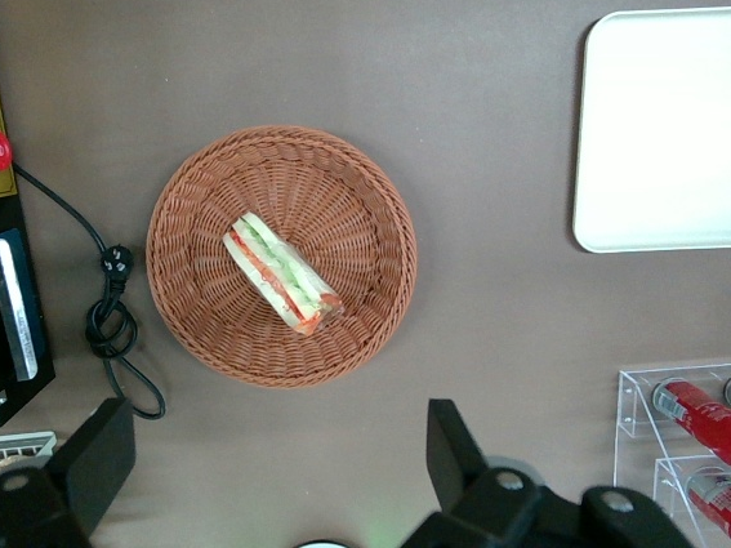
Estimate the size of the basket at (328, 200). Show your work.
Actual size ≈ 29.1 cm
Opposite edges: (147, 256), (415, 256)
Size in the image = 415 − 147 = 268 px
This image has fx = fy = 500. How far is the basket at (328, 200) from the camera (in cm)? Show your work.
Depth = focal length × actual size ÷ size in the image = 500 × 29.1 ÷ 268 = 54.3 cm
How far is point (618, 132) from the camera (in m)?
0.565
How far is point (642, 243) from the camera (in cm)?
59.4
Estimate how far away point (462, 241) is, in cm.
59.6
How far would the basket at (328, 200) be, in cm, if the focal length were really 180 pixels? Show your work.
Depth = focal length × actual size ÷ size in the image = 180 × 29.1 ÷ 268 = 19.5 cm
